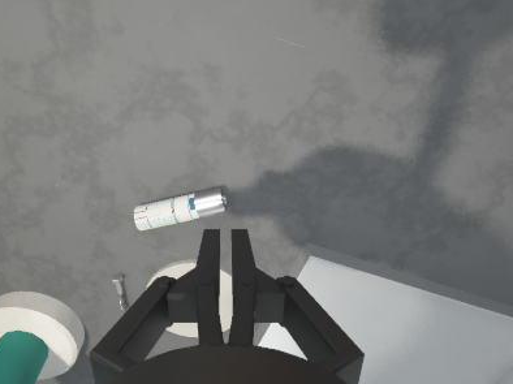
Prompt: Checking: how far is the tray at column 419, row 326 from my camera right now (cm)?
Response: I'd estimate 30.6 cm.

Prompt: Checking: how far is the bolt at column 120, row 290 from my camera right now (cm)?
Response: I'd estimate 29.4 cm.

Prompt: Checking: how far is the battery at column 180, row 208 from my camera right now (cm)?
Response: I'd estimate 24.7 cm.

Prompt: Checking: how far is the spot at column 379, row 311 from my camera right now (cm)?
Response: I'd estimate 30.0 cm.

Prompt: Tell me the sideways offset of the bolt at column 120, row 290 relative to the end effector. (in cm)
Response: 8.7 cm left or so.

